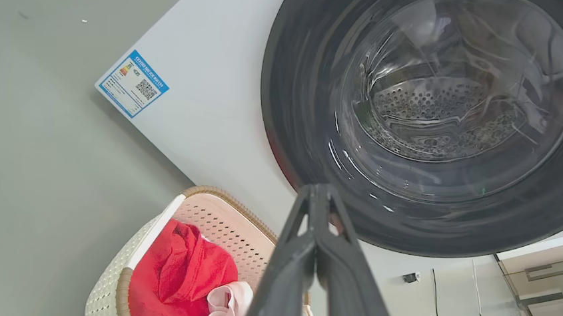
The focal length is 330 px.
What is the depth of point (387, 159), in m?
0.519
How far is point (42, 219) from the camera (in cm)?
40.7
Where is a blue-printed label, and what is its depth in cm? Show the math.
Location: (133, 84)
Endpoints: (117, 68), (151, 102)
Size in the image = sqrt((151 - 117)^2 + (102 - 68)^2) = 48 px
True size: about 7.0 cm
Distance from the camera = focal length * true size / size in the image = 330 * 7.0 / 48 = 48.1 cm
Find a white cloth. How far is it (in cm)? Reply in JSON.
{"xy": [230, 297], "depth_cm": 50.9}
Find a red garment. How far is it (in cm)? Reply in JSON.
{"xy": [186, 266], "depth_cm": 47.1}
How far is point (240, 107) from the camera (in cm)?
47.7
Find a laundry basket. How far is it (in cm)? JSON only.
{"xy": [204, 207], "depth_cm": 48.7}
